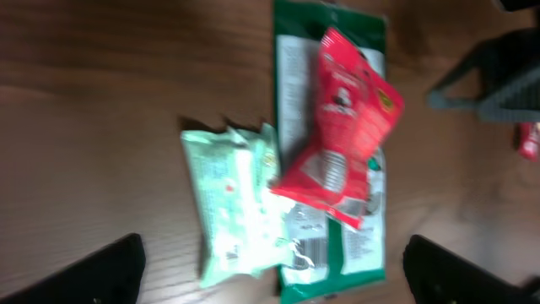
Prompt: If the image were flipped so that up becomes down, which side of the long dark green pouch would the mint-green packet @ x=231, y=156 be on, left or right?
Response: left

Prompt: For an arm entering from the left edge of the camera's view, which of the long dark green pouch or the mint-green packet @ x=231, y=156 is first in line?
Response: the mint-green packet

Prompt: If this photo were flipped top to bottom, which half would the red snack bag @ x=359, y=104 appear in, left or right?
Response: right

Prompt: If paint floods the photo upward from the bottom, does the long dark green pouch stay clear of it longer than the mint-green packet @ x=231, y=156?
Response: no

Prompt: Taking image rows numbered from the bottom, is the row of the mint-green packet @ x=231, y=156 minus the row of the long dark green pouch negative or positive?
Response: positive

